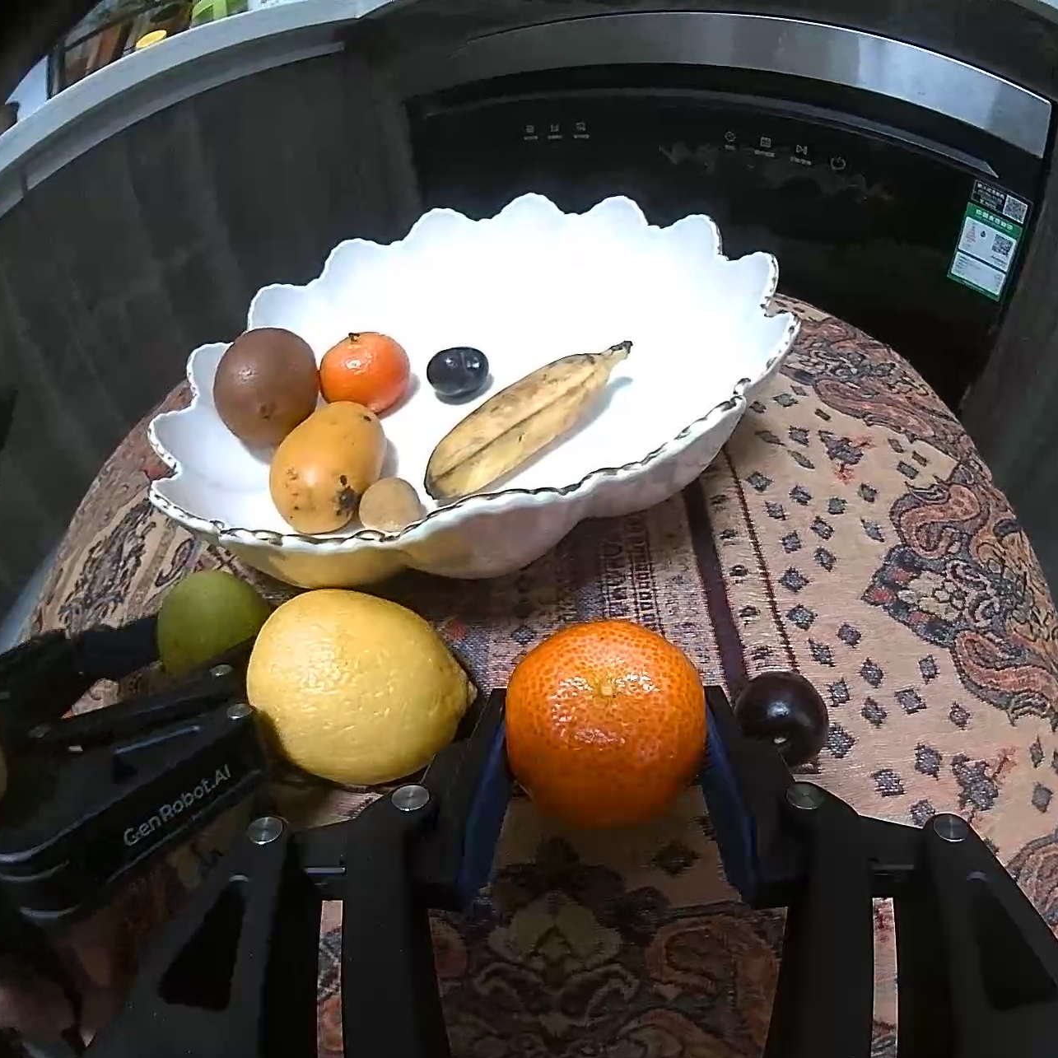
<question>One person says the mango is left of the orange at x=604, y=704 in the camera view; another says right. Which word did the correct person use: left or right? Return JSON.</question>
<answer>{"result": "left"}</answer>
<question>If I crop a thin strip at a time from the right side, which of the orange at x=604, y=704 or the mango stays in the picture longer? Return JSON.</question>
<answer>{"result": "the mango"}</answer>
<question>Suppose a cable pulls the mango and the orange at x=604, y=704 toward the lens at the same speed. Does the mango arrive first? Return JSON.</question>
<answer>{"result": "no"}</answer>
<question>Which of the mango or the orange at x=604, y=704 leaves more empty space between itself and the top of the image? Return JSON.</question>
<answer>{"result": "the orange"}</answer>
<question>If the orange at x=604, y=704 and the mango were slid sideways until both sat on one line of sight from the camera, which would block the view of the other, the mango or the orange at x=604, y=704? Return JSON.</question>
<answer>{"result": "the orange"}</answer>
